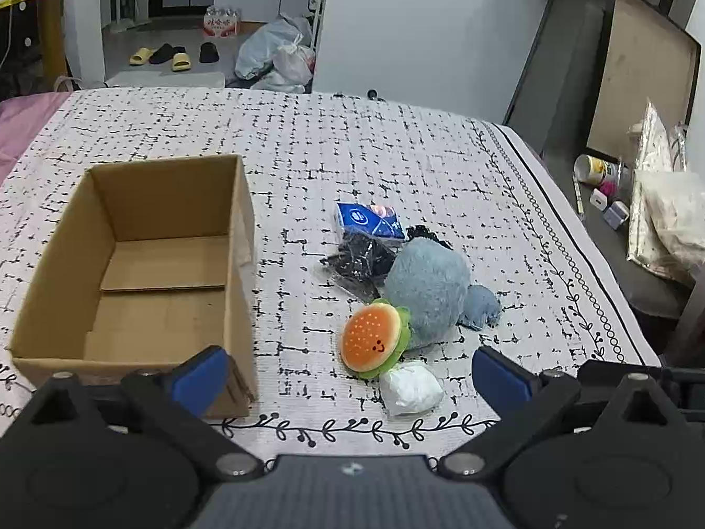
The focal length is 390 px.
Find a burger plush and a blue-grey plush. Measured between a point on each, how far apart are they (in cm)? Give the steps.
Burger plush: pixel (375, 336), depth ≈ 29.4 cm
Blue-grey plush: pixel (427, 281), depth ≈ 31.3 cm
Difference in the image plane ≈ 6.0 cm
Depth difference = 31.3 - 29.4 = 1.9 cm
Distance = √(difference in the image plane² + depth difference²) = √(6.0² + 1.9²) = 6.3 cm
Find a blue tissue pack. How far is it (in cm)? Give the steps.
Position in the image: (375, 220)
Edges: (337, 216), (400, 224)
Span in the image = √((400 - 337)² + (224 - 216)²) = 64 px
Physical span ≈ 7.2 cm
Distance = focal length × physical span / span in the image = 390 × 7.2 / 64 = 43.9 cm
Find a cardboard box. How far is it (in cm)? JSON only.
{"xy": [145, 272], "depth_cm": 33.5}
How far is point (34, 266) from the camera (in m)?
0.305
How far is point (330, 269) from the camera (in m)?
0.391
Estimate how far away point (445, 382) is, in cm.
32.2
